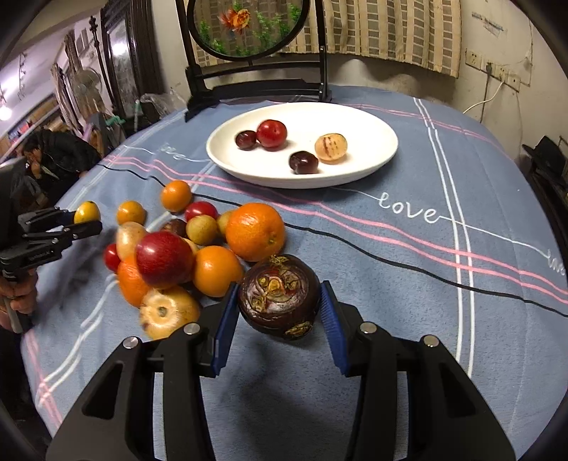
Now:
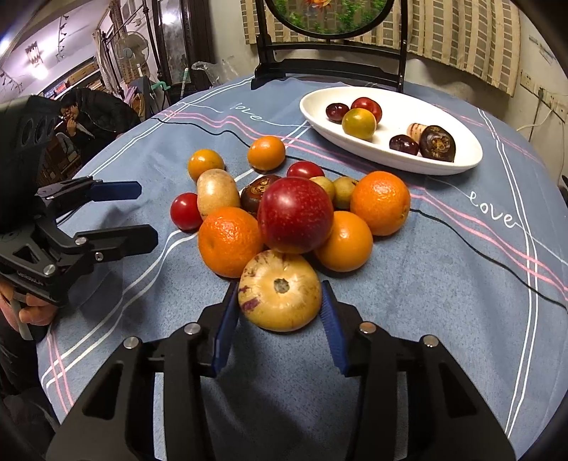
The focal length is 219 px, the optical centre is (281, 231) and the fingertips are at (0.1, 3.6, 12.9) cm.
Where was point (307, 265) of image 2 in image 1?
[184, 294]
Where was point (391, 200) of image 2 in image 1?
[251, 231]
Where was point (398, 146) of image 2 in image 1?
[296, 164]
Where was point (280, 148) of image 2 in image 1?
[185, 190]
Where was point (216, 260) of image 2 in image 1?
[128, 295]
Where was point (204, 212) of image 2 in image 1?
[121, 259]
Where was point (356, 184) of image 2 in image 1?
[229, 218]
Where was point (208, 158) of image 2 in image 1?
[130, 209]
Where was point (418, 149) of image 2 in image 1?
[318, 162]
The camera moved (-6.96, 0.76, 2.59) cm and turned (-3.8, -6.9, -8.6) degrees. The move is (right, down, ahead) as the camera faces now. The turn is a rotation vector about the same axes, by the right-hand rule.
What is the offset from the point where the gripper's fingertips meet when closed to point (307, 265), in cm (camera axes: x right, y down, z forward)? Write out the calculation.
Match in image 1: (184, 294)
Lens distortion: too large to triangulate
Depth ≈ 11.5 cm
Right of the camera = (x − centre x) × depth ÷ focal length = (307 − 281) × 11.5 ÷ 219 = 1.4 cm
Down from the camera = (y − centre y) × depth ÷ focal length = (265 − 231) × 11.5 ÷ 219 = 1.8 cm
From the fingertips = (right, down, depth) − fingertips = (1.4, 1.8, 11.5) − (0.1, 3.6, 12.9) = (1.3, -1.8, -1.4) cm
Would the fingertips close on that exact spot? no
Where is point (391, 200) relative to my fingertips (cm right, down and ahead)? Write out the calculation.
Match in image 1: (251, 231)
Lens distortion: too large to triangulate
Depth ≈ 12.4 cm
Right of the camera ≈ 6.9 cm
Down from the camera ≈ -2.0 cm
From the fingertips = (right, down, depth) − fingertips = (6.9, -2.0, 12.4) − (0.1, 3.6, 12.9) = (6.8, -5.6, -0.5) cm
Would the fingertips close on that exact spot? no
